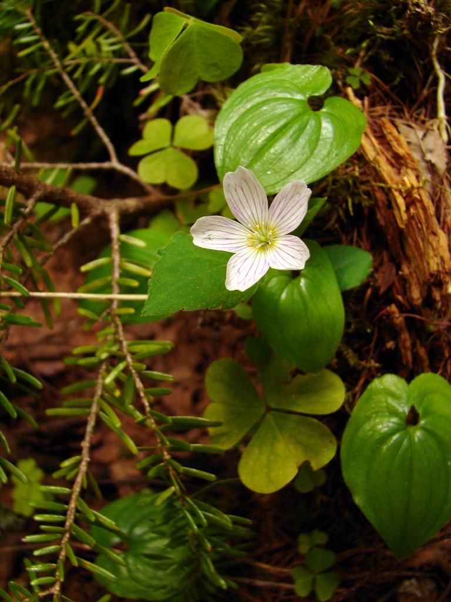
**Question:** Compute the norm of the vector from the flower petal located at (245, 197) to the clover-shaped leaf located at (276, 422). (in mm)
**Answer:** Roughly 50 millimetres.

**Question:** Camera distance of the white flower located at (255, 229)? (in mm)
**Answer:** Roughly 100 millimetres.

**Question:** Tell me how far into the scene the clover-shaped leaf located at (276, 422) sits, measured from the camera. (in mm)
**Answer:** Roughly 117 millimetres.

**Question:** depth from camera for the flower petal located at (245, 197)
(in mm)
**Answer:** Roughly 96 millimetres.

**Question:** In the actual world, the white flower located at (255, 229) is how far from the glossy green leaf located at (285, 127)? (in mm)
**Answer:** Roughly 20 millimetres.

**Question:** Does the glossy green leaf located at (285, 127) sit beyond the 58 millimetres mark from the camera? Return a boolean.
**Answer:** True

